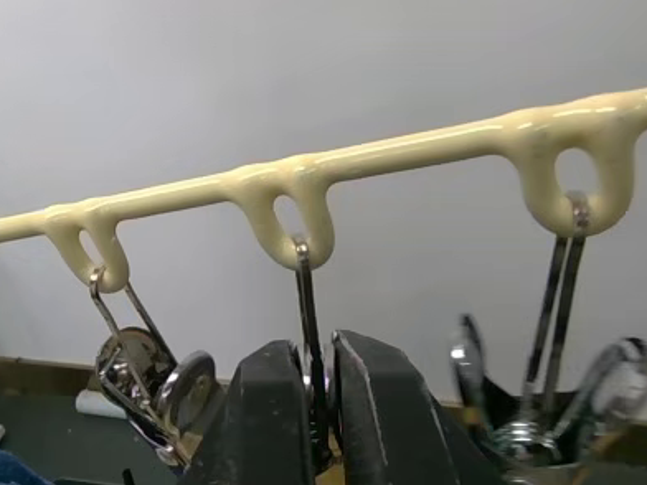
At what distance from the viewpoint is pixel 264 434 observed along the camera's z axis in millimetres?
69

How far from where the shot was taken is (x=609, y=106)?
113mm

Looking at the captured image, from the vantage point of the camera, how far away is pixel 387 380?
0.271 feet

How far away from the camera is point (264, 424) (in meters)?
0.07

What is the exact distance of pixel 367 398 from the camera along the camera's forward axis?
0.260 feet

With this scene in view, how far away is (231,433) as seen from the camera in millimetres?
70

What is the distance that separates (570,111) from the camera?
11.5cm

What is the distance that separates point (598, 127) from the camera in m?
0.11
